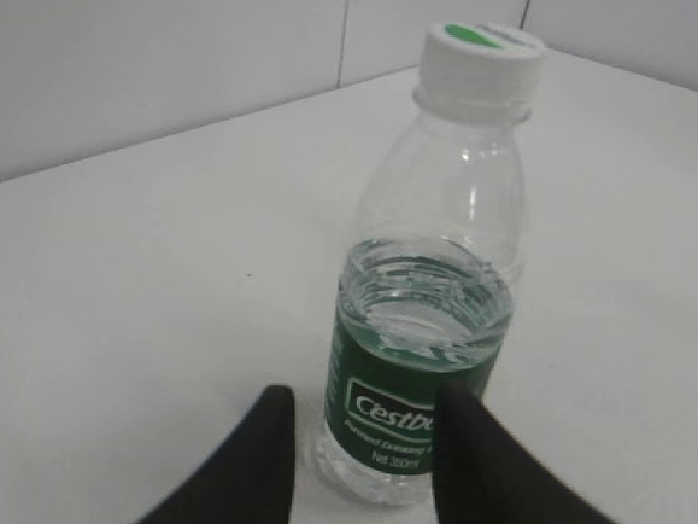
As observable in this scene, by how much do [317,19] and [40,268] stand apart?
351 millimetres

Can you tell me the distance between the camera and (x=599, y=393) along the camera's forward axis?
11.60 inches

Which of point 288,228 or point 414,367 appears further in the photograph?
point 288,228

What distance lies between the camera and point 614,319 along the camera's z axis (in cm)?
34.7

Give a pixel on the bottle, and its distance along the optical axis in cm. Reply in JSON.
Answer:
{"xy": [422, 367], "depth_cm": 18.9}

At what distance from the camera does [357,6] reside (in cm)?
58.5

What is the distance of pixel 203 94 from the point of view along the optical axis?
492 millimetres

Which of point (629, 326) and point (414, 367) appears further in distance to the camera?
point (629, 326)

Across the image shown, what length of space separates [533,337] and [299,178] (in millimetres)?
212

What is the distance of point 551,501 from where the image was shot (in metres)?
0.076

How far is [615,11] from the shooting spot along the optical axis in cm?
80.3

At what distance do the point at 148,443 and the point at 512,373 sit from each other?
0.172 m

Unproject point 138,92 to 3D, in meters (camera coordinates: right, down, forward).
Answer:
(-0.158, -0.127, 0.445)

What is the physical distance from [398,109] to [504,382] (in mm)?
365

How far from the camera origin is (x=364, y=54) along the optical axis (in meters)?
0.628

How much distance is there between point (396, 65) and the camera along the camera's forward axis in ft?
2.226

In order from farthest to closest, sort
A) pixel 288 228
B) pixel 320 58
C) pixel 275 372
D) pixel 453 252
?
pixel 320 58
pixel 288 228
pixel 275 372
pixel 453 252

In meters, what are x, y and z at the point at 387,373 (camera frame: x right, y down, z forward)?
(0.012, 0.036, 0.192)
